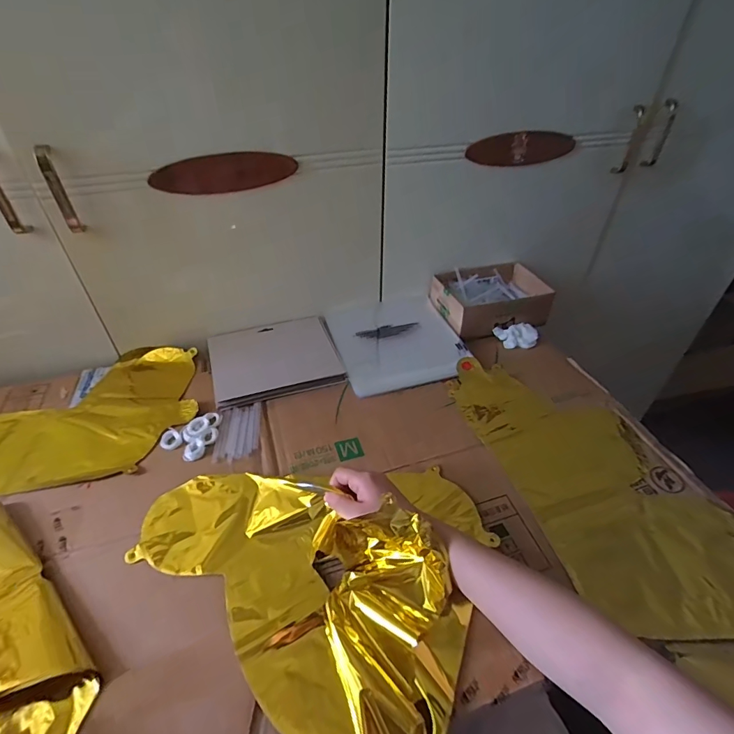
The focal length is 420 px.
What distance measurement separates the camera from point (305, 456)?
55.3 centimetres

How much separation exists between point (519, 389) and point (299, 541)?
0.386 meters

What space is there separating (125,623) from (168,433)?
234 millimetres

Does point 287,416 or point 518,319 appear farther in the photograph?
point 518,319

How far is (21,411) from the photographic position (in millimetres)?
614

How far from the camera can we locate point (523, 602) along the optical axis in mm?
382

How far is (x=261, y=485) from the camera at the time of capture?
491mm

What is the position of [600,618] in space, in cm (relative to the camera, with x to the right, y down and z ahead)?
(20.0, 21.6, 36.0)

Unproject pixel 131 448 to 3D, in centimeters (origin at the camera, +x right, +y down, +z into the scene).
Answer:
(-31.5, 10.9, 56.0)

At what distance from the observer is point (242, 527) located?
1.534 ft

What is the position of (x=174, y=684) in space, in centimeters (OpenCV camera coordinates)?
(-16.8, 27.8, 36.7)

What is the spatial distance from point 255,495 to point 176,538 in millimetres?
92

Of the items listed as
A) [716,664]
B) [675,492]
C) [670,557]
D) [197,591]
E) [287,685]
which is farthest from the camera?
[716,664]

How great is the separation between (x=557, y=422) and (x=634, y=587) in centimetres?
21.9

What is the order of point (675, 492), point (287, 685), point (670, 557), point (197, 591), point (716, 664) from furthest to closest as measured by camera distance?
point (716, 664) → point (675, 492) → point (670, 557) → point (197, 591) → point (287, 685)

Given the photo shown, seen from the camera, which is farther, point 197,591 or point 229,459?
point 229,459

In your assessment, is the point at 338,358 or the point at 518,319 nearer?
the point at 338,358

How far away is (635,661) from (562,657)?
0.055 m

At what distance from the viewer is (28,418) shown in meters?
0.597

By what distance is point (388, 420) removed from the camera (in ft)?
1.993

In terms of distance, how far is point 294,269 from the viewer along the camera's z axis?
71.4 centimetres

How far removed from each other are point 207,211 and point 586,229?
70.8 centimetres

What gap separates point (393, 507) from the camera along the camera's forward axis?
1.362 feet
